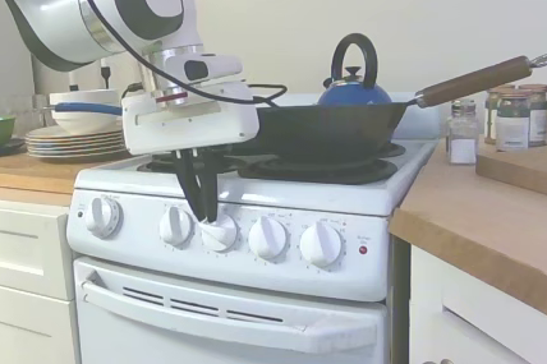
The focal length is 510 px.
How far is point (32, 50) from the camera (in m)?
0.57
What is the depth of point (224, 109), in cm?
59.9
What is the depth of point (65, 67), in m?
0.59
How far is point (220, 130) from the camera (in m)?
0.61
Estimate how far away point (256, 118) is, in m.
0.61
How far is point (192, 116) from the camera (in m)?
0.63
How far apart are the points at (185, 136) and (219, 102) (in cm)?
6.7
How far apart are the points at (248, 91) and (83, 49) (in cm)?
19.5
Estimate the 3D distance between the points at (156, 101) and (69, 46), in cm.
13.3
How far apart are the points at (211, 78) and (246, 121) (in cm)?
6.4
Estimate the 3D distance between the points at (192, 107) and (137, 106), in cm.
8.9
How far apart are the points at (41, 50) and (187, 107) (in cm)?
18.1
